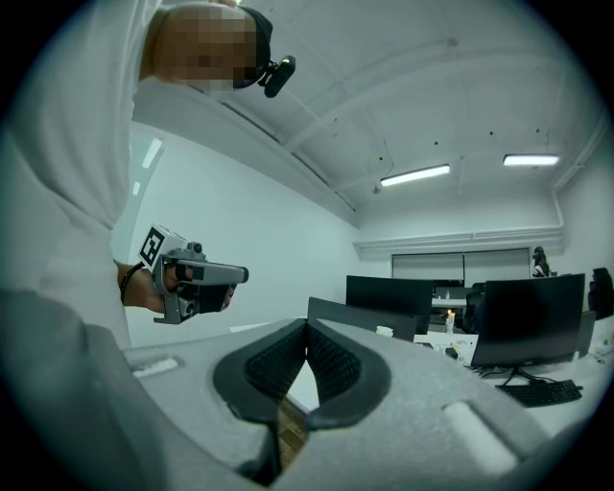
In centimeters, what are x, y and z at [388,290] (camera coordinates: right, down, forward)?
(53.6, 31.6, 90.4)

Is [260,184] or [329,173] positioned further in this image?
[329,173]

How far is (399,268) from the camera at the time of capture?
3.290 metres

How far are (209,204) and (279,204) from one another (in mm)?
969

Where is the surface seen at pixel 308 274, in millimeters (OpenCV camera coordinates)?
(-30, 501, 2341)

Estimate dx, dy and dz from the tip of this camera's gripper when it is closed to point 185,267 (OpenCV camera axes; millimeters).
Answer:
(-170, -21, 61)

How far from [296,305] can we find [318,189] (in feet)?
7.193

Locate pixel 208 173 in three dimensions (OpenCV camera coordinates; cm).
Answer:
(-116.3, -81.6, 135.9)

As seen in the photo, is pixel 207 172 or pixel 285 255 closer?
pixel 207 172

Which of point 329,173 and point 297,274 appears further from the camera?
point 329,173

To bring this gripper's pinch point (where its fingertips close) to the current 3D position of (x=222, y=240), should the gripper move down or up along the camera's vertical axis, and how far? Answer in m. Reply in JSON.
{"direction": "up", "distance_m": 0.098}

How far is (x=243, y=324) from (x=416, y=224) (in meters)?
3.778

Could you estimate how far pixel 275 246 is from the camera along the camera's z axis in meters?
1.957

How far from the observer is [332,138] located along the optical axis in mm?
2084

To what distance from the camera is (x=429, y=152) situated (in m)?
1.896

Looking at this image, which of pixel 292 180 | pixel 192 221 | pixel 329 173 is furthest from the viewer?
pixel 329 173

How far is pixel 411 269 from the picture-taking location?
3.100 meters

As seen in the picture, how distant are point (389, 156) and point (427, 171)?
76.2cm

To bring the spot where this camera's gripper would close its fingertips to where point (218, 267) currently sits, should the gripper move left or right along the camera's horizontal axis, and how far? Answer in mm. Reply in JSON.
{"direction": "left", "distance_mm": 119}

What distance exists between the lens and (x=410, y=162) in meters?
2.244

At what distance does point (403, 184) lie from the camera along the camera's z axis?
9.141 feet

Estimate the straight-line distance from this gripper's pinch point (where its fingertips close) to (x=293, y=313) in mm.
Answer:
2174

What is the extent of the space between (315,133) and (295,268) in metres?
2.195

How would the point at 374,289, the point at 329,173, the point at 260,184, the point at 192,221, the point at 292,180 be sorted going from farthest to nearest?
the point at 329,173
the point at 292,180
the point at 260,184
the point at 192,221
the point at 374,289

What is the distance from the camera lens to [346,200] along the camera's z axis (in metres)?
3.561

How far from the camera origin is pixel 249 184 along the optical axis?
1.748 metres

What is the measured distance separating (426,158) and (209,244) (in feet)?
12.014
